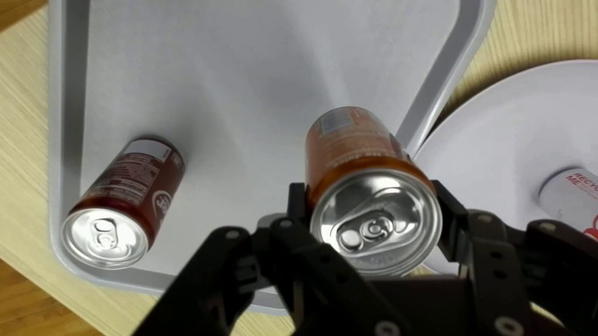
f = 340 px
Roughly how long would you say the dark red can at (132, 179) is? 11.3 cm
the dark red can at (132, 179) broader than 10 cm
Return a boolean. false
Identify the one closer to the camera: the silver can at (572, 193) or the orange can at (352, 140). the orange can
